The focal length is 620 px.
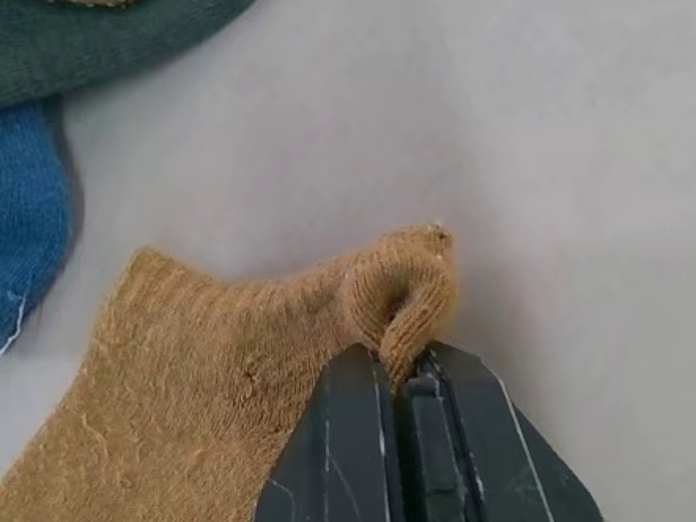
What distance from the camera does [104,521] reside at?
0.11 m

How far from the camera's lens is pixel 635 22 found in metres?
0.13

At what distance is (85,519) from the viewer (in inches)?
4.23

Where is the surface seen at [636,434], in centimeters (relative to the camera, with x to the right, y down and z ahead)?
(4.5, 2.7, 9.6)

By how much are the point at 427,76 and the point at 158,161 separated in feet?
0.22

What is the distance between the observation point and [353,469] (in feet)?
0.21

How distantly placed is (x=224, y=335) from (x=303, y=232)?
33 millimetres

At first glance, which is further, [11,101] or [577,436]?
[11,101]

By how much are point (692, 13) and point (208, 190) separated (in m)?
0.11

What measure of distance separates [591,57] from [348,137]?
51mm

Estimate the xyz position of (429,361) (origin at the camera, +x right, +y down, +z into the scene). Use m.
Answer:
(0.011, 0.014, 0.086)

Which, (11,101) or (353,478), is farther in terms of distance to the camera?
(11,101)

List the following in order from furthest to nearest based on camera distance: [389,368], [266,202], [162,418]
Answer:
[266,202] → [162,418] → [389,368]

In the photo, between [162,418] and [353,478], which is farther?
[162,418]

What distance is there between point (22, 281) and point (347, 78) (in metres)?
0.09

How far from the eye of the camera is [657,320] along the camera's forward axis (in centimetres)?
10.2

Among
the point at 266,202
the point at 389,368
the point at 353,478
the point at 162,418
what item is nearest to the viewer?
the point at 353,478

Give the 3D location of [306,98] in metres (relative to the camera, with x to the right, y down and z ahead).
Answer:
(-0.010, -0.038, 0.147)

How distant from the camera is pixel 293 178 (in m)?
0.14

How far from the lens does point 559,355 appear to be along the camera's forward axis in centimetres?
10.4

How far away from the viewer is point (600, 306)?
10.6 centimetres

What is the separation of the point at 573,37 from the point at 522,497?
0.10 m

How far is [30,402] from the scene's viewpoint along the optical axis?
0.14 m
